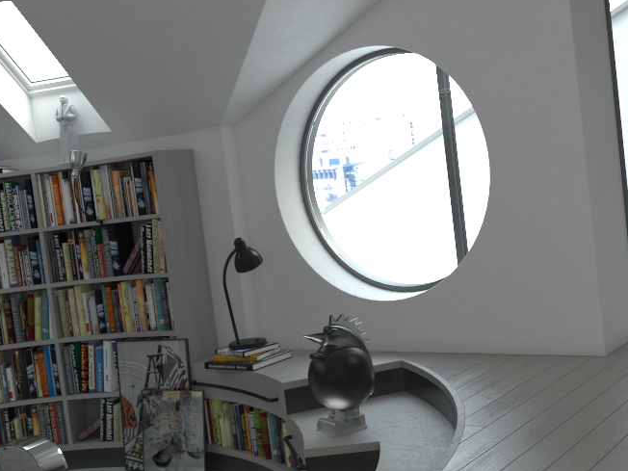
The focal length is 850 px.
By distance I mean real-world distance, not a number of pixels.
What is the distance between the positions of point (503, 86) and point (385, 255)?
21.0 m

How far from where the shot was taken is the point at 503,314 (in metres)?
4.56

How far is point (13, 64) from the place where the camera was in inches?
221

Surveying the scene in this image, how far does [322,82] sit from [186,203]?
1.17m

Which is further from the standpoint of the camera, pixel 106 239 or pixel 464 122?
pixel 464 122

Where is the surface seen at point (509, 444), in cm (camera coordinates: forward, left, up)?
(305, -70, -75)

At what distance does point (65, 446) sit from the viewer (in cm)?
576

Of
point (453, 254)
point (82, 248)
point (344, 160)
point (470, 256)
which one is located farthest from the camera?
point (344, 160)

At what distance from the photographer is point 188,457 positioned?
527 centimetres

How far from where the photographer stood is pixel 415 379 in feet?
15.0

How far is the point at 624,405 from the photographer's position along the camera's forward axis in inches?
133

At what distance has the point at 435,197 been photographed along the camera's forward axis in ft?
81.6

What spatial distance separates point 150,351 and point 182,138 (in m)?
1.41

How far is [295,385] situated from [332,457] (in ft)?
2.36

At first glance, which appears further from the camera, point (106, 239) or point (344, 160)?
point (344, 160)

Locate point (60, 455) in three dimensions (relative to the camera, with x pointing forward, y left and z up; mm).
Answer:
(4034, 1211, -1048)

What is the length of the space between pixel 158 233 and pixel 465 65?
2175mm

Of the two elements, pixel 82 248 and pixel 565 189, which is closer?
pixel 565 189

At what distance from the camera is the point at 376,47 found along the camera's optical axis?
497 centimetres

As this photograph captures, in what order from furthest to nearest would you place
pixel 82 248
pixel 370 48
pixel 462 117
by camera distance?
pixel 462 117, pixel 82 248, pixel 370 48

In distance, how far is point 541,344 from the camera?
175 inches

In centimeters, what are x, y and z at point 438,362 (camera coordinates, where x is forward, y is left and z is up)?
(455, -66, -68)

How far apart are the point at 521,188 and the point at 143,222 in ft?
8.70
